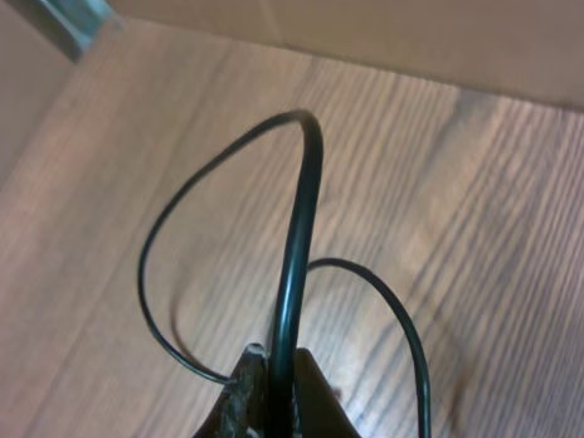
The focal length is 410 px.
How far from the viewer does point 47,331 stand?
0.339 metres

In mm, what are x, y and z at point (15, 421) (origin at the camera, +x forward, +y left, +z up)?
(321, 220, -161)

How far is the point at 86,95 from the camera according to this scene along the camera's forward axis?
0.411m

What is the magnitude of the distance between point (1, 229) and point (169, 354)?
0.731 feet

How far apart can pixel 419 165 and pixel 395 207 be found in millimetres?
36

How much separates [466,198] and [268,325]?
0.164 meters

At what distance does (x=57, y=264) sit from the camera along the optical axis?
35.7cm

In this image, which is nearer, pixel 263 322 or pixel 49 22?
pixel 263 322

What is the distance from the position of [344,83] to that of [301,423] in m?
0.311

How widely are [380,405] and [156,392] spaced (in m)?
0.161

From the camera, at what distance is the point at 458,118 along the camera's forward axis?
0.301 meters

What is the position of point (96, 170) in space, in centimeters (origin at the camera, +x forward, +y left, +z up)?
(37.7, 18.2, 4.5)

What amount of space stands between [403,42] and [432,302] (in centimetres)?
18.5

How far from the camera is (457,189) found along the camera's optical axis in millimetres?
286

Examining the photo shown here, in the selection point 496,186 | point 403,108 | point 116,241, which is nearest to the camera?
point 496,186

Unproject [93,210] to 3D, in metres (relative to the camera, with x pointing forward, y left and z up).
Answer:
(0.364, 0.178, 0.007)

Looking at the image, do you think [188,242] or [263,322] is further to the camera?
[188,242]

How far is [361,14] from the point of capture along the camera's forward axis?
286mm

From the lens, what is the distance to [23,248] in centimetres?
37.2

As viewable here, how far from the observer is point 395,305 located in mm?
274

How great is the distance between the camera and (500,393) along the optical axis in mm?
243

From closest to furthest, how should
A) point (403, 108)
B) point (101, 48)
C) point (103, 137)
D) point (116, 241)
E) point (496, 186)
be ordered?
point (496, 186)
point (403, 108)
point (116, 241)
point (103, 137)
point (101, 48)

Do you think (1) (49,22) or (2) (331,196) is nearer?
(2) (331,196)
